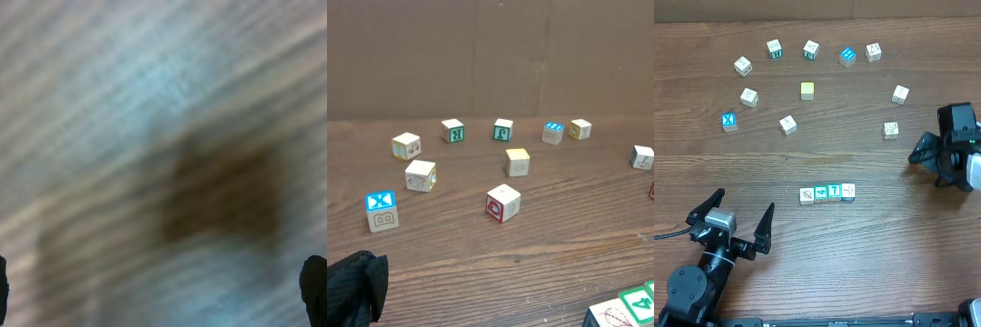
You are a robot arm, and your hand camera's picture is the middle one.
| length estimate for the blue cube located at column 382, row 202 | 42 millimeters |
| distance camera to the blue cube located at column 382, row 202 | 318 millimeters |
